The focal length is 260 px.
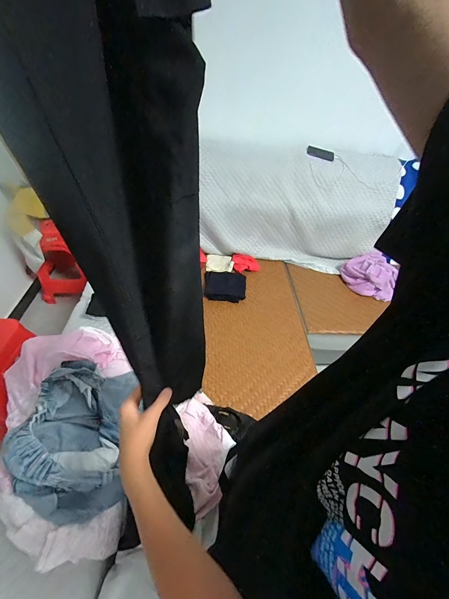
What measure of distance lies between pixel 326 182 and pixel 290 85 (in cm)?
54.0

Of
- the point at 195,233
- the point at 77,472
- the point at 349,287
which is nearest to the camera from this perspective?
the point at 195,233

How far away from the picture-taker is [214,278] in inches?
56.74

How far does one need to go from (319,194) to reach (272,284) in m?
0.587

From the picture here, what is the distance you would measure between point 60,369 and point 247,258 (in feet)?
3.823

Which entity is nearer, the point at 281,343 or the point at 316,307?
the point at 281,343

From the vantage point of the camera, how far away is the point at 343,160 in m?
1.469

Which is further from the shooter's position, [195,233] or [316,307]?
[316,307]

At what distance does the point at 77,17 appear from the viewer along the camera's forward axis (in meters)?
0.171

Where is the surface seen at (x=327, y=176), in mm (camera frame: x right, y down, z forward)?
(584, -694, 1464)

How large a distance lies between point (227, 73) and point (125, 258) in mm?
1409

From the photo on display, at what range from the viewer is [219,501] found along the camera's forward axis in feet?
1.959

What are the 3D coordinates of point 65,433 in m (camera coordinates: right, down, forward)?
(-0.386, 0.324, 0.630)

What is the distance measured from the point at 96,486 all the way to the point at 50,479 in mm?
94

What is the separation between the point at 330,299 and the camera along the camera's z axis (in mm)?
1449

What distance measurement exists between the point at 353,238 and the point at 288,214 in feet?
1.486

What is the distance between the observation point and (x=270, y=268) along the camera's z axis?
5.167 ft

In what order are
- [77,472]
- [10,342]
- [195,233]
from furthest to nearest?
[10,342] > [77,472] > [195,233]

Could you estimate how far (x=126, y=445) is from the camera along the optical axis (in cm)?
37.3

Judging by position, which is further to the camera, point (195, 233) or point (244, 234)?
point (244, 234)

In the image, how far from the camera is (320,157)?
1.461 m

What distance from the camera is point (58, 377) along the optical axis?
2.285ft

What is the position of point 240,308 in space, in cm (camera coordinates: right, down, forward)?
(8.4, 4.7, 132.8)
